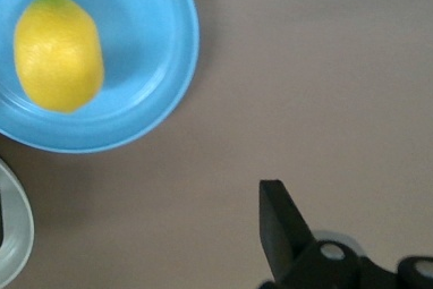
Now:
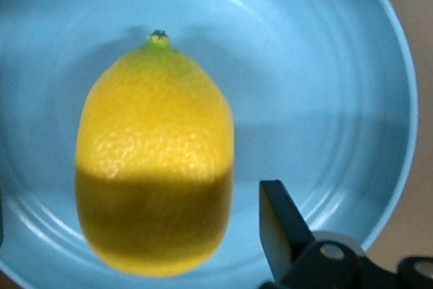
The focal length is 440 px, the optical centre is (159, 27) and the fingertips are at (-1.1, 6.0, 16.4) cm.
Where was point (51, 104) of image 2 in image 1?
[5, 38]
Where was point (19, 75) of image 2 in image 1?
out of view
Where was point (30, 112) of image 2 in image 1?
out of view
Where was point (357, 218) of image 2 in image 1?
[172, 82]
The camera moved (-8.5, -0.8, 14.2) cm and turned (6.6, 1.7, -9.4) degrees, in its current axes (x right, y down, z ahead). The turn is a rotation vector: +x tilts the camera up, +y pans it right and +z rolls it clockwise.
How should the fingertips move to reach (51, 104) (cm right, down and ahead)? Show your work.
Same point in image 1: (5, 38)
Lens distortion: small
Corrected for the turn = (5, 38) rotated by (-6.6, -1.7, 9.4) degrees = (-15, 62)
Disparity in x = -15 - 51 = -66 px
Pixels from centre = -15 - 159 = -174 px
Depth = (focal length * move right - pixels from centre * move ahead) / disparity = (440 * (-8.5) - (-174) * 14.2) / (-66) = (-3740 - (-2470.8)) / (-66) = -1269.2 / (-66) = 19.2 cm
Right of the camera = (x - centre x) * depth / focal length = (51 - 159) * 19.2 / 440 = -4.7 cm
Down from the camera = (y - centre y) * depth / focal length = (104 - 27) * 19.2 / 440 = 3.4 cm
From the fingertips = (right, down, depth) - fingertips = (-4.7, 3.4, 19.2) - (-1.1, 6.0, 16.4) = (-3.6, -2.6, 2.8) cm
Between the fingers? no
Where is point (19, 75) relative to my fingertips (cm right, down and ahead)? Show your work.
Same point in image 1: out of view, so can't triangulate
Depth ~ 19.4 cm
Right of the camera = (x - centre x) * depth / focal length = (19 - 159) * 19.4 / 440 = -6.2 cm
Down from the camera = (y - centre y) * depth / focal length = (75 - 27) * 19.4 / 440 = 2.1 cm
From the fingertips = (right, down, depth) - fingertips = (-6.2, 2.1, 19.4) - (-1.1, 6.0, 16.4) = (-5.1, -3.9, 3.0) cm
Between the fingers? no
